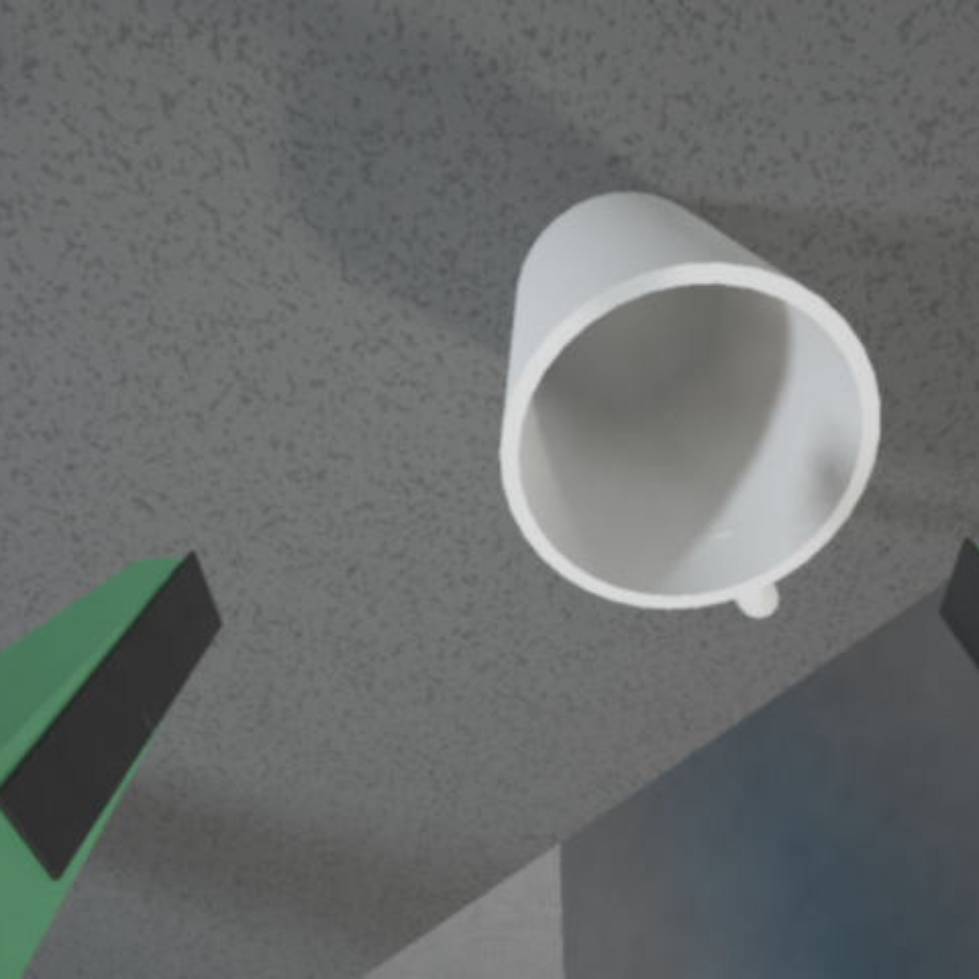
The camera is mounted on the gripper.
Input: Point 590,229 - up or down from the tool axis in the wrist image?
Output: Up.
Input: What's the lateral misalignment of the mug relative to the jaws in meters?
Output: 0.032 meters right.
Input: What lateral offset separates point 172,339 from the gripper's fingertips in meters?
Output: 0.127 meters left.
Input: Please report the left/right offset of point 590,229 from the gripper. Use meters.
Output: 0.003 meters right.
Input: If the gripper moves 0.09 meters in the direction it points, is it still short of point 172,339, or not? True or false?
Output: True.
